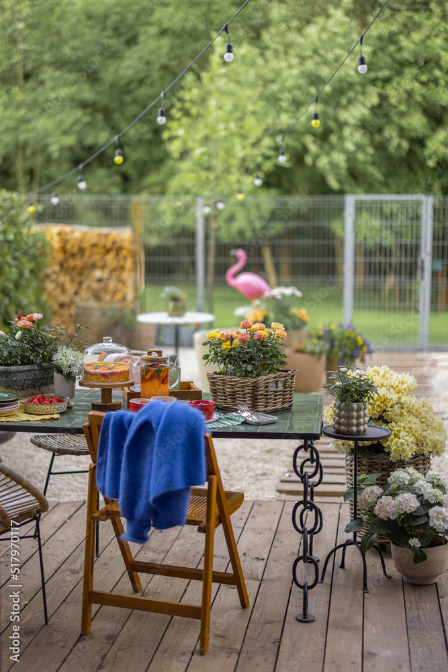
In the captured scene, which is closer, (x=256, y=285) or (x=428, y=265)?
(x=256, y=285)

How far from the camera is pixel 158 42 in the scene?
15.3 m

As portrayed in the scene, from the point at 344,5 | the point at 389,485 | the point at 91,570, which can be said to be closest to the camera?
the point at 91,570

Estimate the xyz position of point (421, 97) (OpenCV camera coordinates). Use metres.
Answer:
(3.65, -4.41, 12.84)

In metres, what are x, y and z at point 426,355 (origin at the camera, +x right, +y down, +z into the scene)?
(2.54, 0.25, 8.73)

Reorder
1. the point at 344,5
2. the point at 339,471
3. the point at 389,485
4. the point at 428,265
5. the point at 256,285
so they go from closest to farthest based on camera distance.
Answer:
the point at 389,485 → the point at 339,471 → the point at 256,285 → the point at 428,265 → the point at 344,5

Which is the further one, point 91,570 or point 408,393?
point 408,393

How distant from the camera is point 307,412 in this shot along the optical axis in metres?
2.94

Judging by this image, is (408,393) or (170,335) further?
(170,335)

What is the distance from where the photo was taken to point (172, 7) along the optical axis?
15086 millimetres

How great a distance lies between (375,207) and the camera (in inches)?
369

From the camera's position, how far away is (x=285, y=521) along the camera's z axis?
359 centimetres

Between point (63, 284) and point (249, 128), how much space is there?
3.79 m

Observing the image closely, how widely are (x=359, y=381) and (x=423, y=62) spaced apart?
37.4 feet

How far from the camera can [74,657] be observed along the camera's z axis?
2.39m

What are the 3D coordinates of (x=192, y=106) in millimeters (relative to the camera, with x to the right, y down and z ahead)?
(-523, -3801, 11523)

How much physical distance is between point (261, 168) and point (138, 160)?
584 cm

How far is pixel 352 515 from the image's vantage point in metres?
3.20

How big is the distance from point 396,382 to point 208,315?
140 inches

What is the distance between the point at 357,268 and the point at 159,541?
22.0ft

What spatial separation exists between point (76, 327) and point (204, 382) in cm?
256

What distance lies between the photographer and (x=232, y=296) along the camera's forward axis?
11.6 m

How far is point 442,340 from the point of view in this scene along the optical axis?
9625 mm
